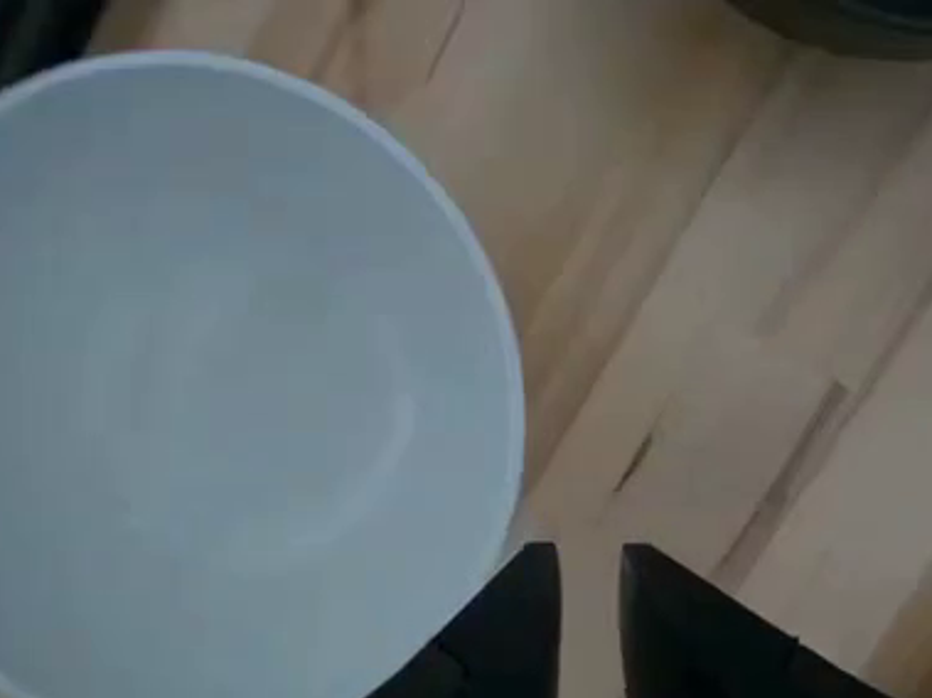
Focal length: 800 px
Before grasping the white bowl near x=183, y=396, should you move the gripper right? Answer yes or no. No.
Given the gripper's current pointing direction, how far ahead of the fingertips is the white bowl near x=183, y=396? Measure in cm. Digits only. 13.6
